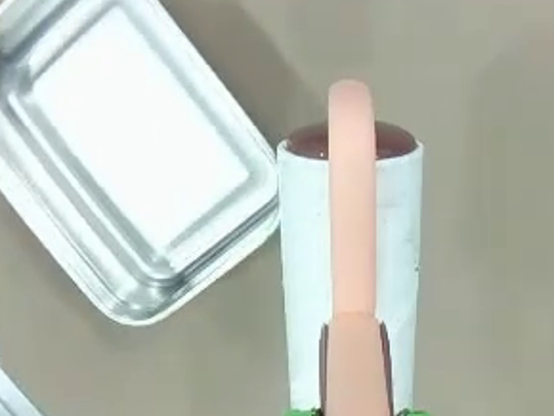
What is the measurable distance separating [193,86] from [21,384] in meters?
0.234

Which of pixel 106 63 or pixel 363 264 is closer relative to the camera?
pixel 363 264

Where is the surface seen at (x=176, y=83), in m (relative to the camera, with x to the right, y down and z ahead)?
(-0.058, -0.072, 0.392)

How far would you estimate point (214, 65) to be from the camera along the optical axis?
388mm

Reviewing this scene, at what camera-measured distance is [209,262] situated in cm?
39.3

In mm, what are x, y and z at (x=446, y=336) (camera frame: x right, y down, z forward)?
(101, 77, 400)

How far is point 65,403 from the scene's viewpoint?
44.5 cm

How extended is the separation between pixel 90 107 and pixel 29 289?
12.5cm

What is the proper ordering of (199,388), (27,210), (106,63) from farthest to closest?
(199,388) → (106,63) → (27,210)

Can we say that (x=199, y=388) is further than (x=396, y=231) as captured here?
Yes

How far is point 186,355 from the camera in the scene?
425 millimetres

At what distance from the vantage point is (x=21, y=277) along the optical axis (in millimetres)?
431

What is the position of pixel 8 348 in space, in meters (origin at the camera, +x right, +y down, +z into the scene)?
(-0.185, 0.090, 0.443)

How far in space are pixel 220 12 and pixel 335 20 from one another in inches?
2.54

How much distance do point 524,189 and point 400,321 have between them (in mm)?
210

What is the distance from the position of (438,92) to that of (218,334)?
0.638 feet

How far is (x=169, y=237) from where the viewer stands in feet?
1.346

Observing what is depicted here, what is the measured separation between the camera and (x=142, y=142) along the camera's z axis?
40.2 centimetres

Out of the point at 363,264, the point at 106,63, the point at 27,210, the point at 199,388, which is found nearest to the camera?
the point at 363,264

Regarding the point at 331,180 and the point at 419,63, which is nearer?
the point at 331,180

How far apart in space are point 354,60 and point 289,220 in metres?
0.206

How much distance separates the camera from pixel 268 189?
0.393 meters

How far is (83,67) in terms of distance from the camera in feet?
1.306
